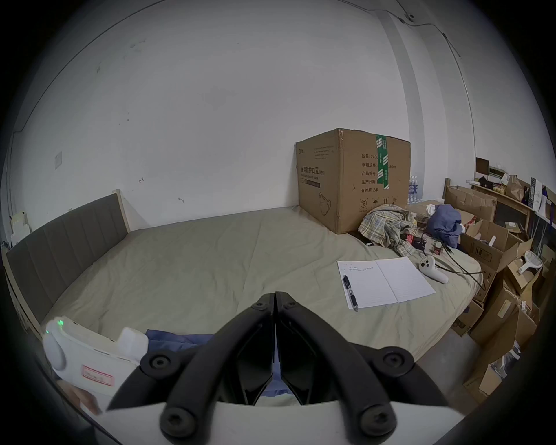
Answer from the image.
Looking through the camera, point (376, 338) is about 0.258 meters away.
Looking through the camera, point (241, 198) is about 1.219 meters away.
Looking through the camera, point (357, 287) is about 0.419 meters away.
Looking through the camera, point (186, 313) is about 0.359 meters away.
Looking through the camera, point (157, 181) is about 1.024 meters away.
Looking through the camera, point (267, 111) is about 1.024 meters away.
